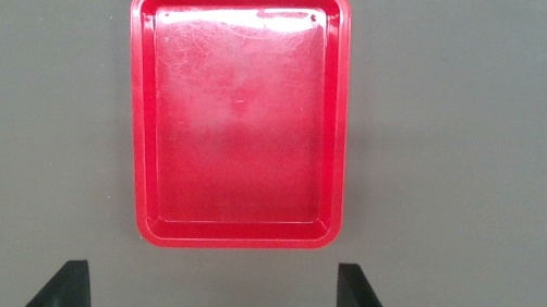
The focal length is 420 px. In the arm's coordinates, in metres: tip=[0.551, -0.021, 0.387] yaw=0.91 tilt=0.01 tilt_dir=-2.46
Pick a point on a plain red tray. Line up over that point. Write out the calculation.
Plain red tray: pixel (240, 118)
Going straight down, the gripper lands at: (237, 131)
Offset right in the picture ≈ 0.004 m
Offset up in the picture ≈ 0.017 m
Picture right, in the arm's axes = (cos(yaw), sin(yaw)) = (cos(0.91), sin(0.91)) = (0.614, 0.790)
Picture up, in the arm's axes = (-sin(yaw), cos(yaw)) = (-0.790, 0.614)
Move = offset right * picture right + offset up * picture up = 0.004 * (0.614, 0.790) + 0.017 * (-0.790, 0.614) = (-0.011, 0.014) m
Goal = tip + move = (0.551, -0.021) + (-0.011, 0.014) = (0.540, -0.007) m
Distance to move = sqrt((-0.011)^2 + 0.014^2) = 0.018 m
Lined up to begin with (within 0.02 m)? 0.018 < 0.02, so yes
